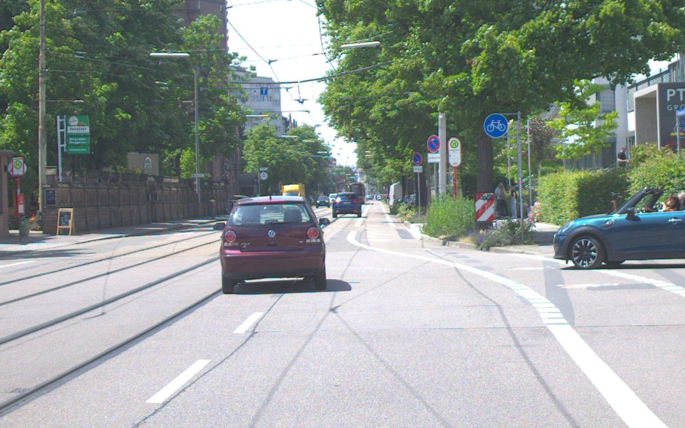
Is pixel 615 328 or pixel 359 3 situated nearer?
pixel 615 328

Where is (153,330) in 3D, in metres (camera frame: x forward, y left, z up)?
(19.37, 2.21, -1.36)

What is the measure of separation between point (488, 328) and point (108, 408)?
7.33m

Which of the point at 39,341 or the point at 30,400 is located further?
the point at 39,341

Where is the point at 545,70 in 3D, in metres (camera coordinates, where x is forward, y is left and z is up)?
(40.17, -4.93, 3.47)

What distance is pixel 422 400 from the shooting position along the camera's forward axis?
41.2ft

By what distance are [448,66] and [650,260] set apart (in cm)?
1566

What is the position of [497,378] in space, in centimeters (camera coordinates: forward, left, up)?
(1402, -132, -138)

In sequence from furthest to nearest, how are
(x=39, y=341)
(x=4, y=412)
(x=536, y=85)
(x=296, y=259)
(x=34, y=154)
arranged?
1. (x=34, y=154)
2. (x=536, y=85)
3. (x=296, y=259)
4. (x=39, y=341)
5. (x=4, y=412)

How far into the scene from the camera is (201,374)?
47.2 ft

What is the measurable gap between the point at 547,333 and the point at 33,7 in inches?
2573

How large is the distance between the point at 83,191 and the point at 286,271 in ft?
164

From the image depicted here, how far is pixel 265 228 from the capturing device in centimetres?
2470

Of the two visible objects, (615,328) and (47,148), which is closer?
(615,328)

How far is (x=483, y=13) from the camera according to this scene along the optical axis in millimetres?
44946

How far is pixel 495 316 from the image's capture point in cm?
1998

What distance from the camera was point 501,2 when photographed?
42470 millimetres

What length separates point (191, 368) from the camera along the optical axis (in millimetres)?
14890

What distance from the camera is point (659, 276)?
27.3 m

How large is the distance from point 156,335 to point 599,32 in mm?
24534

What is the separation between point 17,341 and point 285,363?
14.2 ft

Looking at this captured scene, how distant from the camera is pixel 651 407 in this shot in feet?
39.8

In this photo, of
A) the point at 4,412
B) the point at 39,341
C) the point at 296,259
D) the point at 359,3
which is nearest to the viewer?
the point at 4,412
